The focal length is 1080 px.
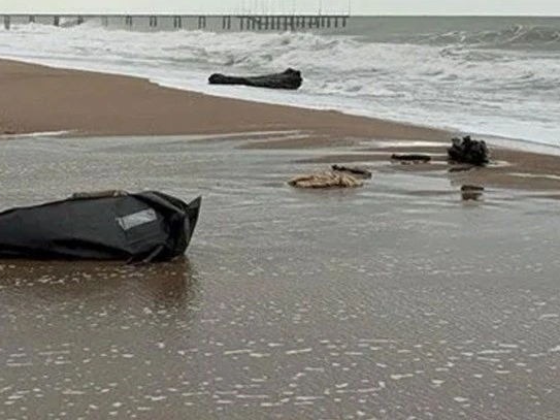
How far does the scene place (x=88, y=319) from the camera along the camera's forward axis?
14.5 feet

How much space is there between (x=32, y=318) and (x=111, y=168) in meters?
4.80

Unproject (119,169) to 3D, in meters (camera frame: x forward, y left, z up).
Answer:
(9.09, 1.35, 0.34)

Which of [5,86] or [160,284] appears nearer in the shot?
[160,284]

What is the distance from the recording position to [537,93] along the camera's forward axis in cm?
2013

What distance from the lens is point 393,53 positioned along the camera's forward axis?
34.2 meters

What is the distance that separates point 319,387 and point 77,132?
9.05m

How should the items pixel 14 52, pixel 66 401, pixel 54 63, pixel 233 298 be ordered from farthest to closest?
pixel 14 52
pixel 54 63
pixel 233 298
pixel 66 401

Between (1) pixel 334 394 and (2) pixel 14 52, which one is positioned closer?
(1) pixel 334 394

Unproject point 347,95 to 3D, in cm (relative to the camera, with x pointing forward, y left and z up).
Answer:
(1983, -123, 211)

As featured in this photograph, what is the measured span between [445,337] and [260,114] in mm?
10422

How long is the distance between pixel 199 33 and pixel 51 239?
190 feet

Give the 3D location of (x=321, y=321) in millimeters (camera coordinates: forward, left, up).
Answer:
(4431, -169, -457)

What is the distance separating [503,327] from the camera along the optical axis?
4337 millimetres

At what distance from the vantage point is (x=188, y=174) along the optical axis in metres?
8.76

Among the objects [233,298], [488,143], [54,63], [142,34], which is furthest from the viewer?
[142,34]

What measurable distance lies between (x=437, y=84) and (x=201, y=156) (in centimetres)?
1375

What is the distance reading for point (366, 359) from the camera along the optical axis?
3.90 m

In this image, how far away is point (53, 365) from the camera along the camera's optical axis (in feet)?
12.5

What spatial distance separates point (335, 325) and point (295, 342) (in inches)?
11.5

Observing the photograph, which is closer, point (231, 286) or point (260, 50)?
point (231, 286)

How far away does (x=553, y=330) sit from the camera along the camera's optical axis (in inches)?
169

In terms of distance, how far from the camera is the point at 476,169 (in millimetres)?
9162
